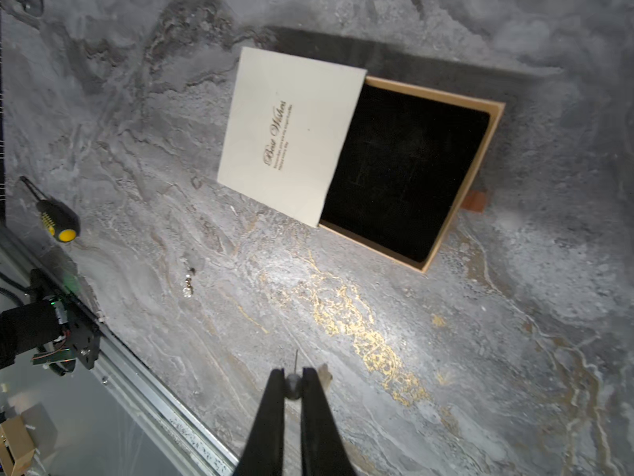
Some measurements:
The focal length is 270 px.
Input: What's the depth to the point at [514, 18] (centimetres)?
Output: Around 15.2 cm
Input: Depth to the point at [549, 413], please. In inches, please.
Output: Around 6.8 in
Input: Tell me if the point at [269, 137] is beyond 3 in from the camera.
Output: Yes
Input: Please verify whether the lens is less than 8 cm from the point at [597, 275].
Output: No
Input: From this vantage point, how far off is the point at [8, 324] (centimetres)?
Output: Around 34.0 cm
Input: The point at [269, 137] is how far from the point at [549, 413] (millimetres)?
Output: Around 238 mm
